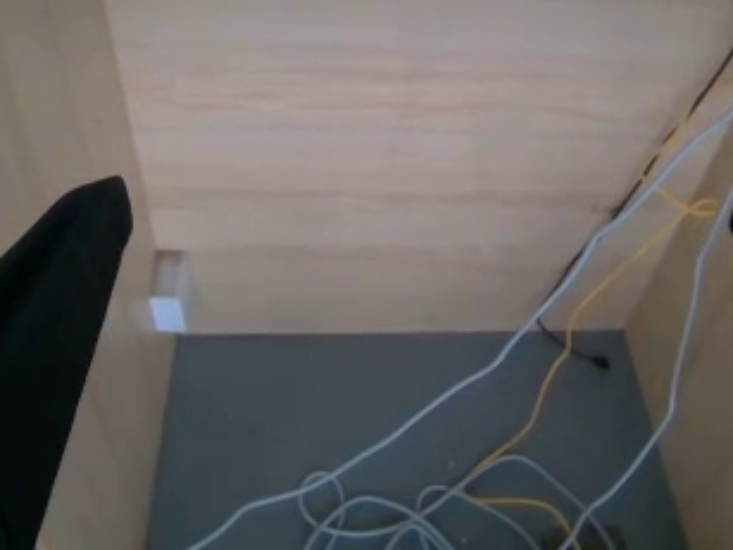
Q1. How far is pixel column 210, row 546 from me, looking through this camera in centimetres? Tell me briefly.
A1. That's 110.6 cm.

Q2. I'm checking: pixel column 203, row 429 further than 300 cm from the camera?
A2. No.

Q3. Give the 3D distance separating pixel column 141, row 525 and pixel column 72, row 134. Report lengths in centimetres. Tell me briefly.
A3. They're about 56.7 cm apart.

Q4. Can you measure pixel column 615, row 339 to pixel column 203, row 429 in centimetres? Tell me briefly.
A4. Roughly 67.3 cm.

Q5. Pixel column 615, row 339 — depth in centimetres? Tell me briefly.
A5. I'd estimate 130.6 cm.

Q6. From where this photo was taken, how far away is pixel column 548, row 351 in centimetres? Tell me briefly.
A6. The depth is 129.0 cm.

